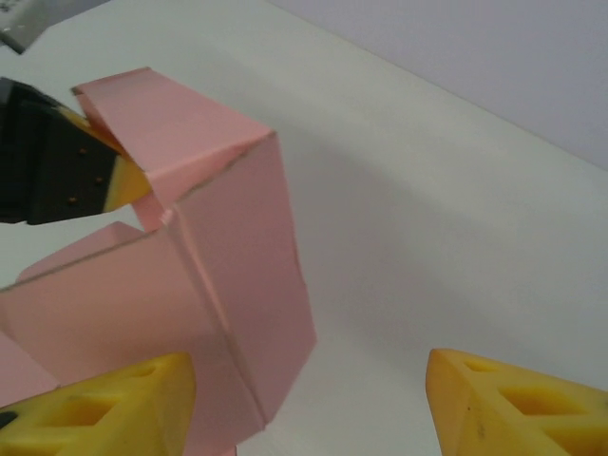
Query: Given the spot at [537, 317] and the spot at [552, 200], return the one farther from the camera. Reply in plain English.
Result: The spot at [552, 200].
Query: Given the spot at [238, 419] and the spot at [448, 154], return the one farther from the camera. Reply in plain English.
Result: The spot at [448, 154].
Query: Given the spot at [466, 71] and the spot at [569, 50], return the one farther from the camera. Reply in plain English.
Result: The spot at [466, 71].
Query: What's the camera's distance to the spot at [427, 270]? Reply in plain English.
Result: Its depth is about 35.0 cm.
